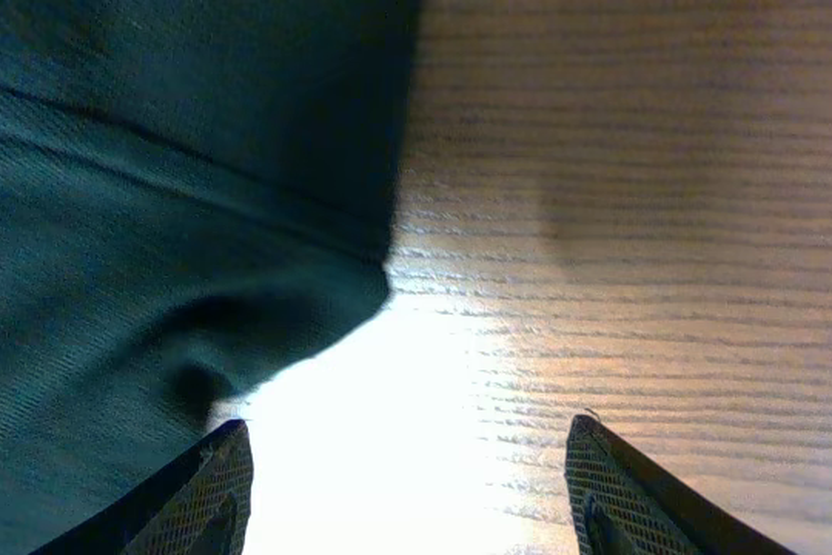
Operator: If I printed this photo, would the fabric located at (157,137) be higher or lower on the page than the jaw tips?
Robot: The fabric located at (157,137) is higher in the photo.
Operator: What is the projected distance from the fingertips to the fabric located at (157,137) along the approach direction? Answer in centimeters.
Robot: Approx. 5.1 cm.
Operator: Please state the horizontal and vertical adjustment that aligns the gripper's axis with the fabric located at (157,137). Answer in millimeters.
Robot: You'd move 60 mm to the left and 51 mm up.
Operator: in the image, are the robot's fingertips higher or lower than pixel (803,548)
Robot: In the image, the robot's fingertips appear higher than pixel (803,548).
